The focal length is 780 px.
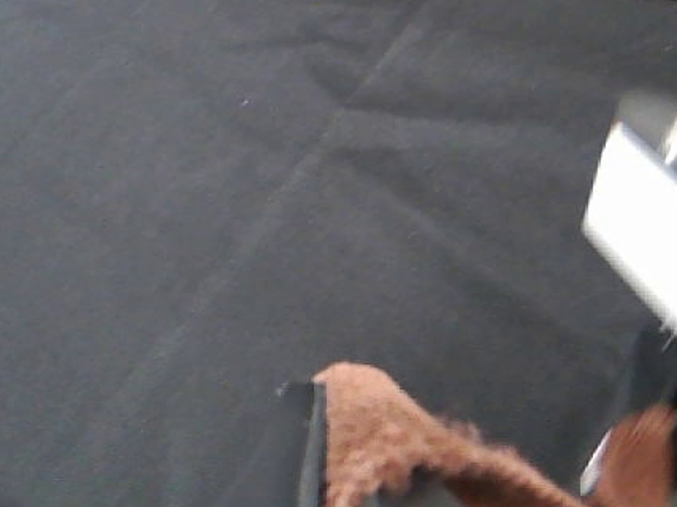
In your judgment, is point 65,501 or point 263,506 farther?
point 65,501

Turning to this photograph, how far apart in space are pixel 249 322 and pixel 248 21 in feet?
1.02

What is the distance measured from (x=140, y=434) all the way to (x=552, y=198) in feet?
1.21

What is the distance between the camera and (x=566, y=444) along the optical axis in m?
0.51

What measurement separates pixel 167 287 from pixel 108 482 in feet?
0.53

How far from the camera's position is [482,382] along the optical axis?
544 millimetres

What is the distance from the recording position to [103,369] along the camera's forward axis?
662 mm

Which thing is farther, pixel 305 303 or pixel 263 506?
pixel 305 303

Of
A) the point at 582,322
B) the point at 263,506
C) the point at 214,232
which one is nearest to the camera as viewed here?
the point at 263,506

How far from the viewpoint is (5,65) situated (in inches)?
34.00

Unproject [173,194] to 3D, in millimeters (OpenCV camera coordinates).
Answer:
(-150, -54, 708)

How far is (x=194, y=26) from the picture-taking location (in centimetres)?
78.0

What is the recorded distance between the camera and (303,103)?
69.3 centimetres

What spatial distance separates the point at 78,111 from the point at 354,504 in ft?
2.55

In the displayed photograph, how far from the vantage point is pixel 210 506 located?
58.2 cm

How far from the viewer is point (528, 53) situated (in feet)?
2.07

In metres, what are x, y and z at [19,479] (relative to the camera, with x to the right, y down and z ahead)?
(-0.263, 0.186, 0.651)

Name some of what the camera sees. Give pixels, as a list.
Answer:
- towel (458, 466)
